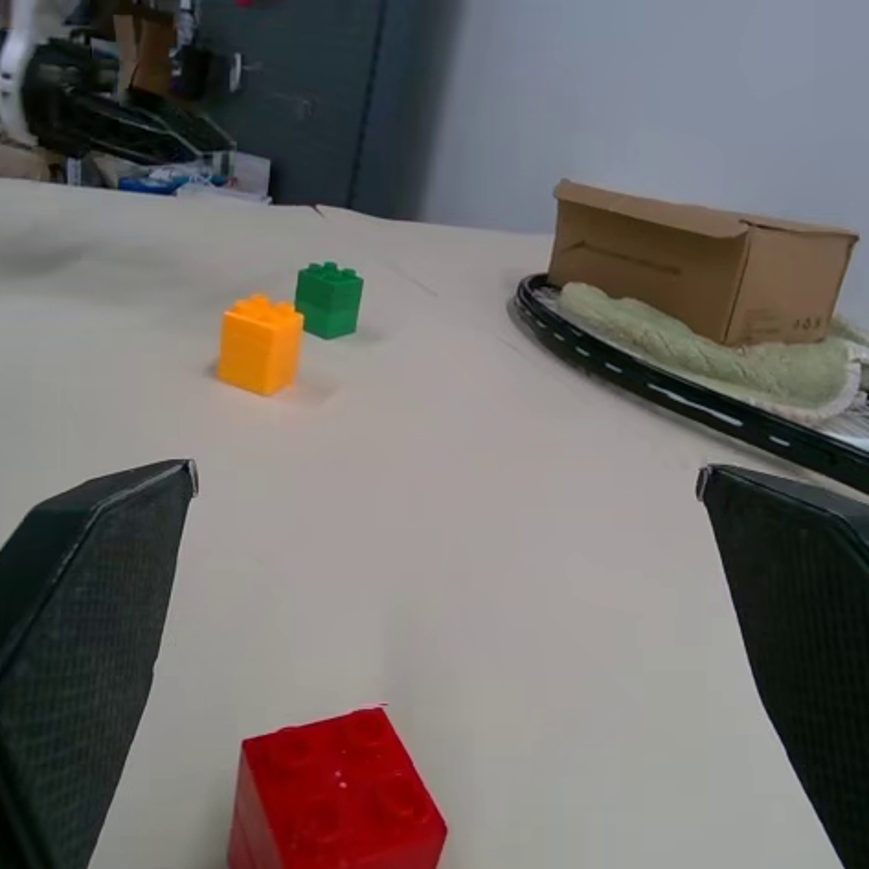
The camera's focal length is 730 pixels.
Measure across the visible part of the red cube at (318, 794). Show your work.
Real size ~ 3.8 cm
Edge pixels: (236, 794), (430, 794)
Apparent size = 430 - 236 = 194 px
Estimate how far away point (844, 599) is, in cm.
7.0
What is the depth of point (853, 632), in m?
0.07
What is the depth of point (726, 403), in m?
0.43
